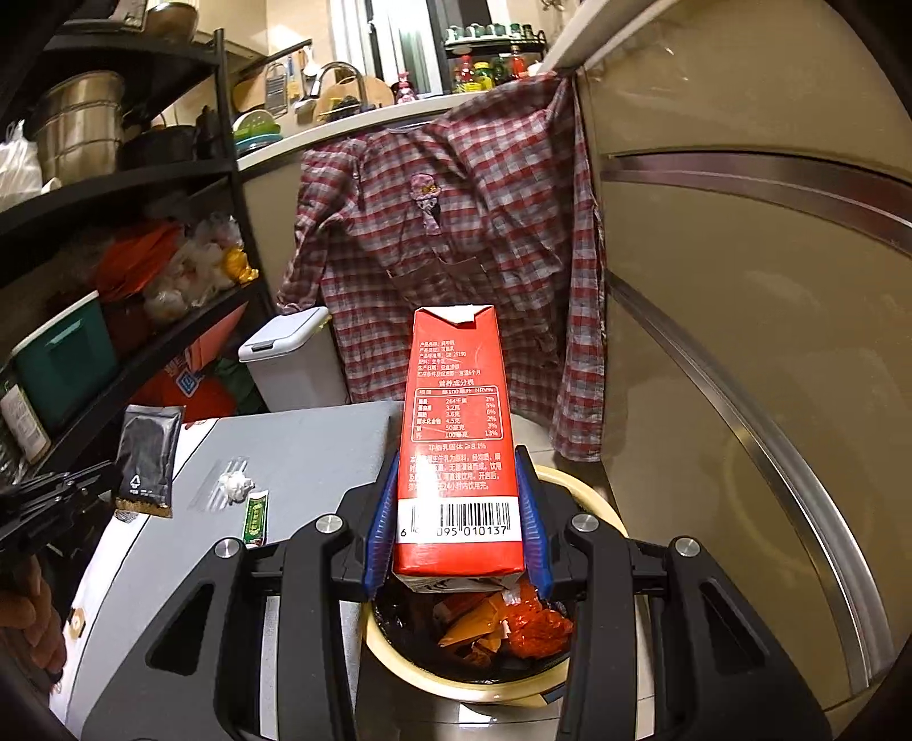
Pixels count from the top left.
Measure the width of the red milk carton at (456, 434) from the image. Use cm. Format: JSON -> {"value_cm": 4}
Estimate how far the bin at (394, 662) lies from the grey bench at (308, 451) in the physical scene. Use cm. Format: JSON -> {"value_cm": 30}
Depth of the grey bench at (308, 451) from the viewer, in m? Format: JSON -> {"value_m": 0.44}
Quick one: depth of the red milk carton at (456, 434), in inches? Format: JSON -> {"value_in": 4}
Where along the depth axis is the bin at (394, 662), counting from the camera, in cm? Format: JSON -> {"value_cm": 22}
